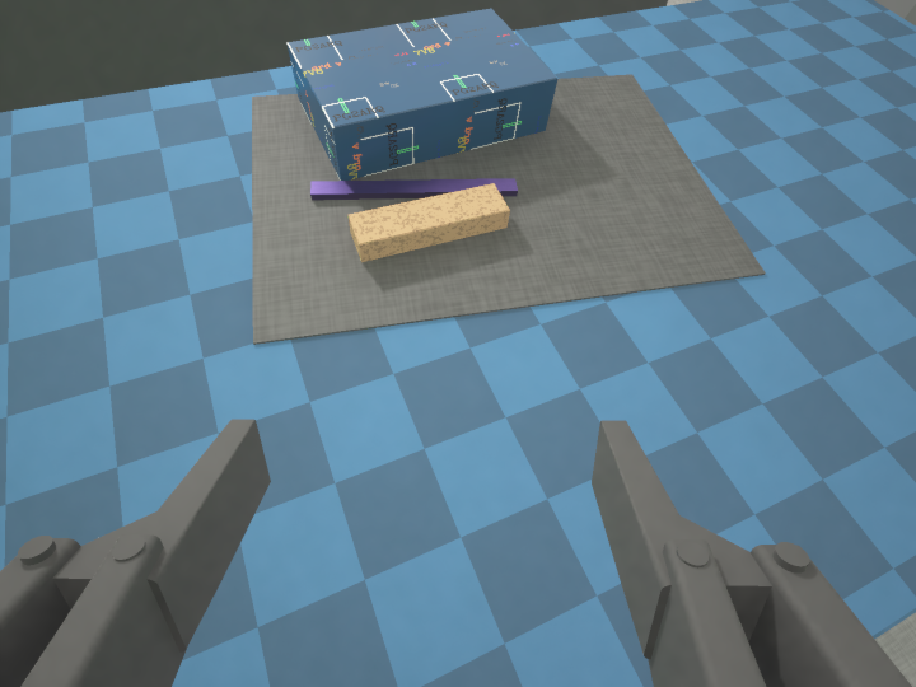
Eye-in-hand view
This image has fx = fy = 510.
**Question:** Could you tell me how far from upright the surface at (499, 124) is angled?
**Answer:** 0°.

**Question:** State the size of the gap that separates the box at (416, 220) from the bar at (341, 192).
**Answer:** 0.5 centimeters.

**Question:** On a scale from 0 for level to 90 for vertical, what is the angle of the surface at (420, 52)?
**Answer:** 0°.

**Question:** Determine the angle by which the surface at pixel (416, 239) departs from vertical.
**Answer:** 0°.

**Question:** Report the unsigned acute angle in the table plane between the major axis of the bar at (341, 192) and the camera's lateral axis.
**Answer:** 6°.

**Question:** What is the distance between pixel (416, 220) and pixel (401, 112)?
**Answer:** 8.1 centimeters.

